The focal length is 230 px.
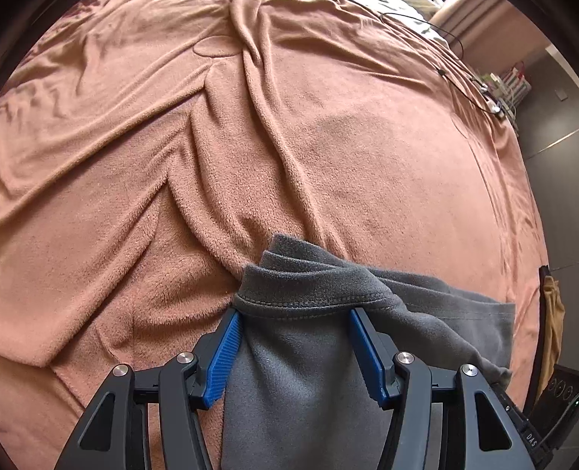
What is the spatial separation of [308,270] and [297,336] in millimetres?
33

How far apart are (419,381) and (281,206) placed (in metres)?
0.114

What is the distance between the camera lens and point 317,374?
4.01 inches

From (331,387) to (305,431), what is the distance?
2.9 cm

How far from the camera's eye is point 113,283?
3.76 inches

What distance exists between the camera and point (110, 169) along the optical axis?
0.115 metres

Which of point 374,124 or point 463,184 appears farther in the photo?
point 463,184

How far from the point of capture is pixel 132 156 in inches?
4.84

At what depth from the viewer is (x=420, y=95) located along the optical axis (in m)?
0.266

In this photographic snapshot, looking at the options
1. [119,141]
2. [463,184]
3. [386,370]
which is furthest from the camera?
[463,184]

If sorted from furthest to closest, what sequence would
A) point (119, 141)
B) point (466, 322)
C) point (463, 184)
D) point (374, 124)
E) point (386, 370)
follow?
point (463, 184) → point (374, 124) → point (466, 322) → point (119, 141) → point (386, 370)

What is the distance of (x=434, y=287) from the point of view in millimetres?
137

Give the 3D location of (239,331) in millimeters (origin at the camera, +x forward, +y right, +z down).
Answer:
(106, -25, 47)

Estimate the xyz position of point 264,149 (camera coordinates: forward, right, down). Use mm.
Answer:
(149, -17, -58)

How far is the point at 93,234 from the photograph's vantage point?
0.101 meters

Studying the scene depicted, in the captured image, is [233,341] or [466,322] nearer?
[233,341]

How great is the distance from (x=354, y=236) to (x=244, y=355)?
0.100m

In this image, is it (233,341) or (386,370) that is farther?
(233,341)

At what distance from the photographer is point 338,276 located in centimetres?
10.9

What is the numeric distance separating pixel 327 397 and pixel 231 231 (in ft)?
0.334

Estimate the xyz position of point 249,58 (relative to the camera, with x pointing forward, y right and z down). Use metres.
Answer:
(0.178, -0.039, -0.176)

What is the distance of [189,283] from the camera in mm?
110

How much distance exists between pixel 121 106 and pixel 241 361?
205 millimetres
